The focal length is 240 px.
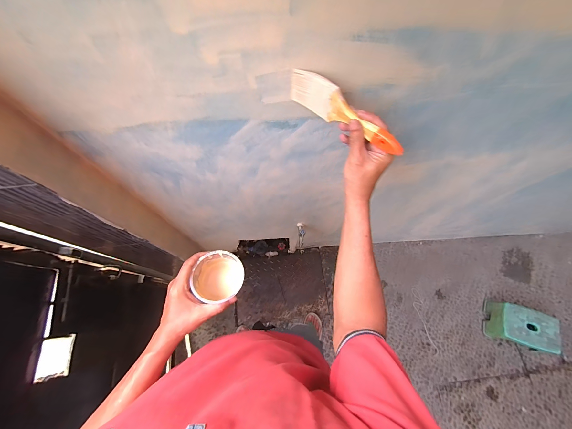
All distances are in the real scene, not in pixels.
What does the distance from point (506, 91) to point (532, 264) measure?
1.549m

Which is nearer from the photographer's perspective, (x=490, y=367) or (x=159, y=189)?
(x=159, y=189)

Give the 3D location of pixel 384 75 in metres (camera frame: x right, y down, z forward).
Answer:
(0.167, -0.235, 0.407)

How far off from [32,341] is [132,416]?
2.171 ft

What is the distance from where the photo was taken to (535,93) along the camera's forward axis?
46.6 centimetres

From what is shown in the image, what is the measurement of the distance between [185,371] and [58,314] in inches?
25.90

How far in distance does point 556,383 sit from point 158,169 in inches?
80.79

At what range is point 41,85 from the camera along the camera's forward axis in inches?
14.58

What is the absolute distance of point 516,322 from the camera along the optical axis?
1.211 m

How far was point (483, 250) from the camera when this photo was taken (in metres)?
1.471

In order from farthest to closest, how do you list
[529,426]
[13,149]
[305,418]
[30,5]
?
[529,426] → [13,149] → [30,5] → [305,418]

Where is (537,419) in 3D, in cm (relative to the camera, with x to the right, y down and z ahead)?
(123.0, 100.2, 117.4)

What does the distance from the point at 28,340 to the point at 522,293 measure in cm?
219.0

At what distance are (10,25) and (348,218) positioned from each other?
20.57 inches

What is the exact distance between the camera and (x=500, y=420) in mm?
1180

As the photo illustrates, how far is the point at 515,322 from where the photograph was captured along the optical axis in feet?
3.966

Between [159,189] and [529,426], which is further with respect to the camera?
[529,426]

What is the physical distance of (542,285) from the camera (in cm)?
141.3

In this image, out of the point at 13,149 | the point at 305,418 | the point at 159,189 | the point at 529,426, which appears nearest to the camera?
the point at 305,418

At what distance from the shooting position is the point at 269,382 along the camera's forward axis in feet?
0.884

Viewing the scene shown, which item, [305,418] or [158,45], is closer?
[305,418]

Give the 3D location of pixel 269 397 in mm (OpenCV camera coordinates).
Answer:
(-17, 190, 249)

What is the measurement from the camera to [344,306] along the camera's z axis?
1.355 feet
